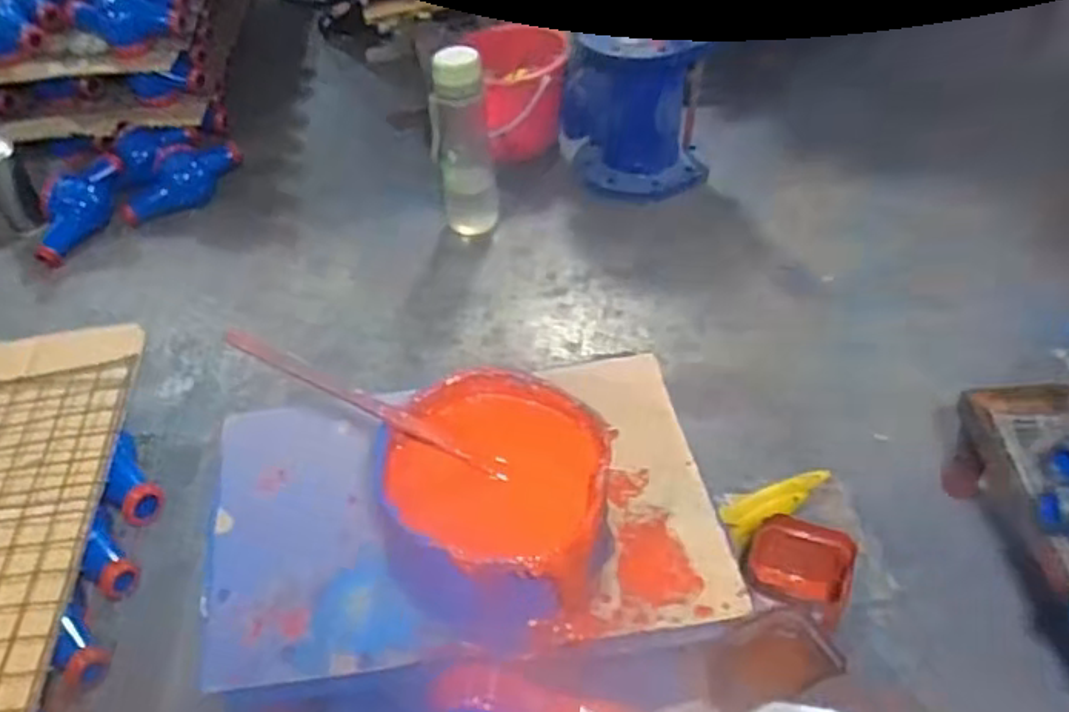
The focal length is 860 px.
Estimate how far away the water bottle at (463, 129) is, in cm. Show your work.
Opposite edges: (448, 45), (472, 236)
True span ≈ 28.6 cm
Apparent span = √((472 - 448)² + (236 - 45)²) = 193 px
Distance = focal length · true span / apparent span = 860 · 28.6 / 193 = 127.4 cm
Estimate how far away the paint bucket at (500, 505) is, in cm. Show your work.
Opposite edges: (500, 369), (500, 646)
True span ≈ 20.3 cm
Apparent span = 646 - 369 = 277 px
Distance = focal length · true span / apparent span = 860 · 20.3 / 277 = 63.0 cm
